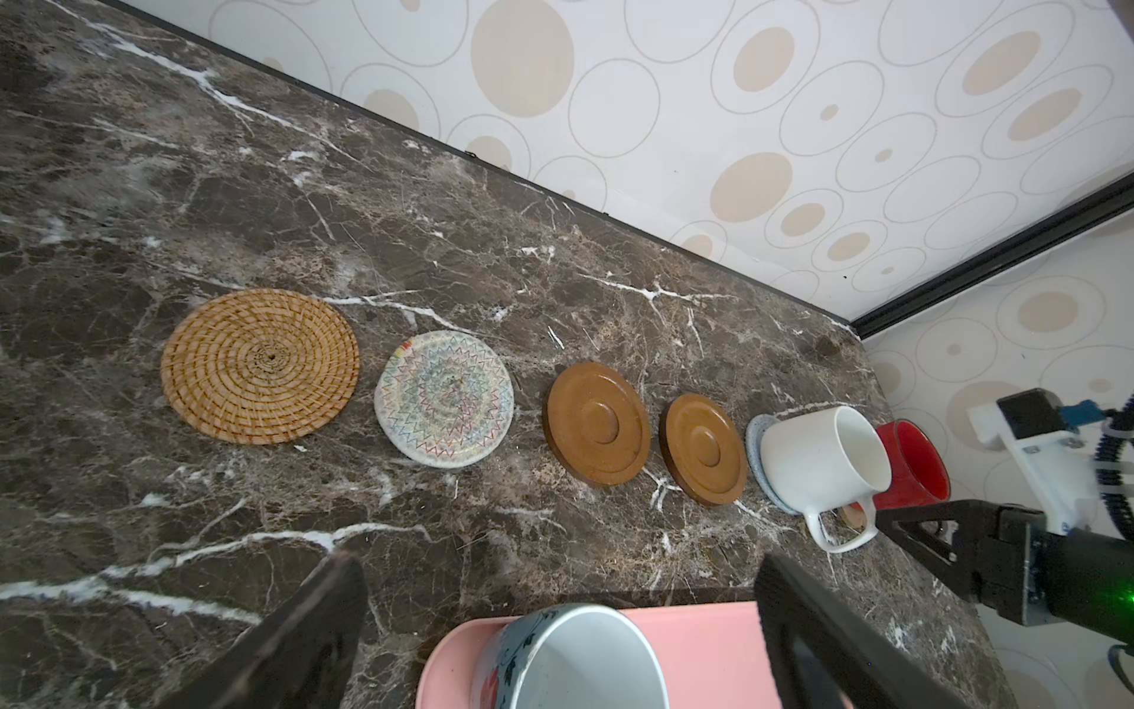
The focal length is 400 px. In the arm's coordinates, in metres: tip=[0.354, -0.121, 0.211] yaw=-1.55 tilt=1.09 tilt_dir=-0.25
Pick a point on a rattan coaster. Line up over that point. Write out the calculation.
Rattan coaster: at (261, 353)
Spot straight below the gripper: (406, 611)
Offset right in the picture ≈ -0.120 m
Offset up in the picture ≈ 0.139 m
Picture right, in the arm's axes = (cos(yaw), sin(yaw)) = (cos(-1.55), sin(-1.55)) = (0.021, -1.000)
Picture up, in the arm's axes = (-sin(yaw), cos(yaw)) = (1.000, 0.021)
Move = offset right × picture right + offset up × picture up = -0.120 × (0.021, -1.000) + 0.139 × (1.000, 0.021) = (0.136, 0.123) m
New position = tip + move = (0.354, -0.121) + (0.136, 0.123) = (0.490, 0.002) m
Length of the move = √(0.136² + 0.123²) = 0.183 m
Lined up before the move (within 0.02 m)? 0.183 ≥ 0.02, so no
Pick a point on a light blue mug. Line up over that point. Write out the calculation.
Light blue mug: at (569, 656)
Spot straight below the gripper: (406, 611)
Offset right in the picture ≈ 0.090 m
Offset up in the picture ≈ -0.022 m
Picture right, in the arm's axes = (cos(yaw), sin(yaw)) = (cos(-1.55), sin(-1.55)) = (0.021, -1.000)
Picture up, in the arm's axes = (-sin(yaw), cos(yaw)) = (1.000, 0.021)
Move = offset right × picture right + offset up × picture up = 0.090 × (0.021, -1.000) + (-0.022) × (1.000, 0.021) = (-0.020, -0.090) m
New position = tip + move = (0.354, -0.121) + (-0.020, -0.090) = (0.334, -0.211) m
Length of the move = √((-0.020)² + (-0.090)²) = 0.092 m
Lined up before the move (within 0.02 m)? 0.092 ≥ 0.02, so no
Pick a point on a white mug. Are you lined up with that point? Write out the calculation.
White mug: at (824, 461)
Spot straight below the gripper: (406, 611)
Offset right in the picture ≈ 0.353 m
Offset up in the picture ≈ 0.114 m
Picture right, in the arm's axes = (cos(yaw), sin(yaw)) = (cos(-1.55), sin(-1.55)) = (0.021, -1.000)
Picture up, in the arm's axes = (-sin(yaw), cos(yaw)) = (1.000, 0.021)
Move = offset right × picture right + offset up × picture up = 0.353 × (0.021, -1.000) + 0.114 × (1.000, 0.021) = (0.121, -0.351) m
New position = tip + move = (0.354, -0.121) + (0.121, -0.351) = (0.475, -0.472) m
Length of the move = √(0.121² + (-0.351)²) = 0.371 m
Lined up (within 0.02 m)? 0.371 ≥ 0.02, so no
